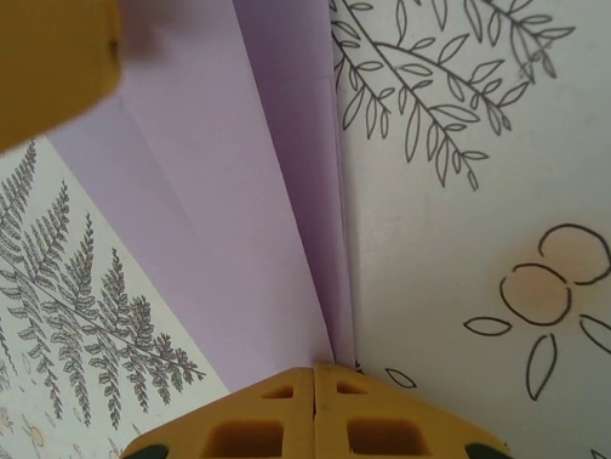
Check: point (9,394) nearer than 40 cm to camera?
Yes.

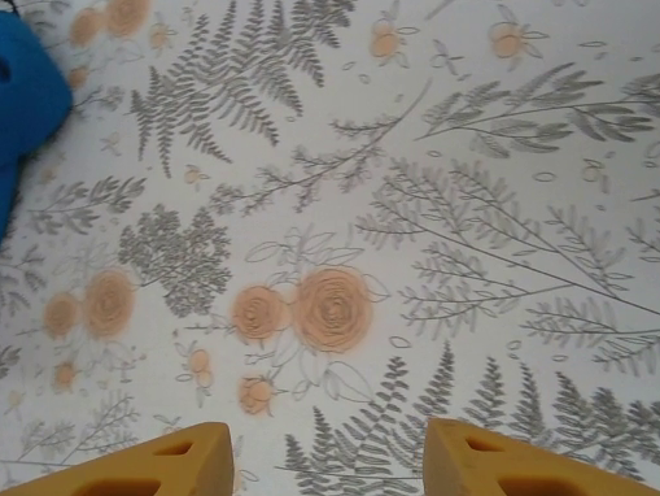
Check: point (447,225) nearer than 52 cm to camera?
Yes.

